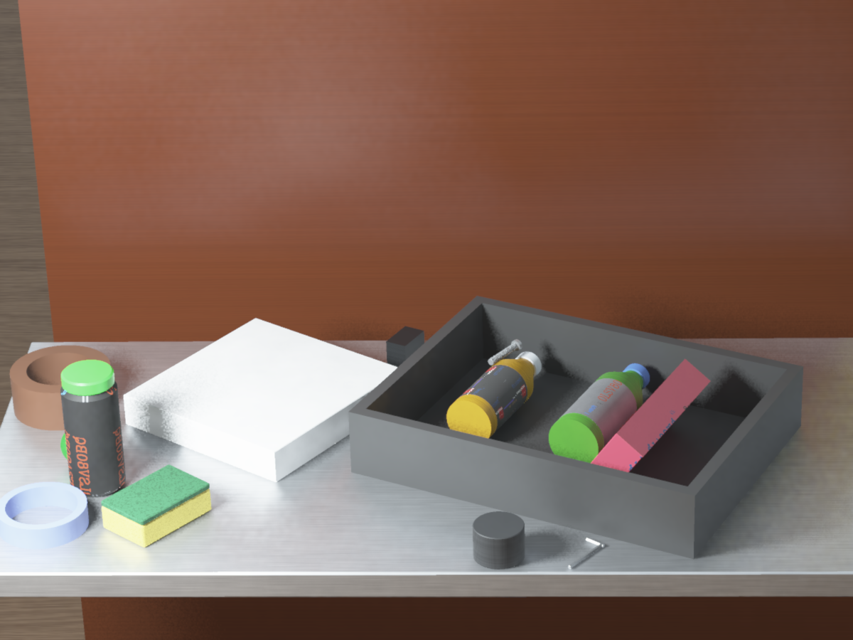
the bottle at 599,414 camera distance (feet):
9.4
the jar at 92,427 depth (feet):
9.2
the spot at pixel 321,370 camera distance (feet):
9.9
